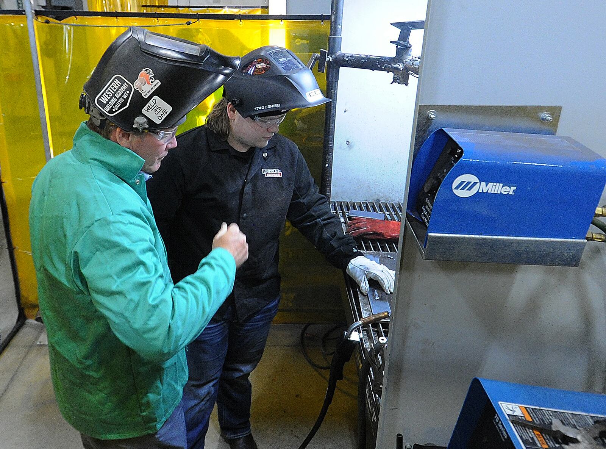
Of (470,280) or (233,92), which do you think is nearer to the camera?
(470,280)

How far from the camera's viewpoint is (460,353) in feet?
2.72

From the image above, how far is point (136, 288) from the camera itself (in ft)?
2.82

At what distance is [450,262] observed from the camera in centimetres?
76

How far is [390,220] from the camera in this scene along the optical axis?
219cm

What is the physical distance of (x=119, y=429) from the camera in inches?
44.5

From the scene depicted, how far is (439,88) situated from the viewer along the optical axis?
2.19 feet

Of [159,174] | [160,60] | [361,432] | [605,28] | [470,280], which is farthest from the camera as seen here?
[159,174]

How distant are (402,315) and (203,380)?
105 centimetres

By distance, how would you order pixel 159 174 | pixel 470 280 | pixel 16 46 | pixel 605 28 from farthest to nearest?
pixel 16 46
pixel 159 174
pixel 470 280
pixel 605 28

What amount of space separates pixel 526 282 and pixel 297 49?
5.72 feet

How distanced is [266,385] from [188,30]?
5.70 feet

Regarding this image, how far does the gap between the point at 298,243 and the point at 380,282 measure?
0.96m

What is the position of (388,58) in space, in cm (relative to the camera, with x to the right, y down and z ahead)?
(32, -62, 175)

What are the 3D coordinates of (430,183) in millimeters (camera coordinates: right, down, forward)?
(186, -60, 677)

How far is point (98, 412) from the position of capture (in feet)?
3.61

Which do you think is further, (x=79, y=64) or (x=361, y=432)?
(x=79, y=64)

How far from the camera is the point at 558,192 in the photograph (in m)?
0.58

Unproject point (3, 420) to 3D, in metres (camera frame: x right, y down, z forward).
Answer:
(-1.30, 0.85, 2.02)

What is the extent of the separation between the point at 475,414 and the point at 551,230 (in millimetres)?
314

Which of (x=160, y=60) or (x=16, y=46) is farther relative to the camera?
(x=16, y=46)

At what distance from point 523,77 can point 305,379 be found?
77.6 inches

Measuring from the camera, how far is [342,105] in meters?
2.25
